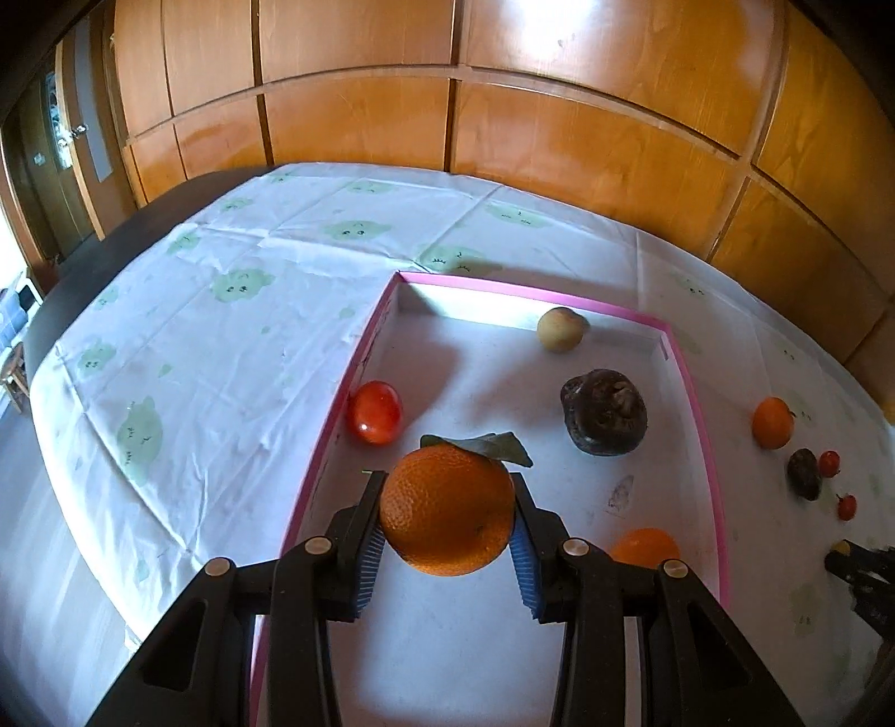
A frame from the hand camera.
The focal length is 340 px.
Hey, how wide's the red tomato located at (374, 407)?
approximately 2.5 cm
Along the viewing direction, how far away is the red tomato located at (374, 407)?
approximately 15.0 cm
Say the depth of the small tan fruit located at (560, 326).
approximately 19.3 cm
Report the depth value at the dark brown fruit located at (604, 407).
approximately 15.5 cm
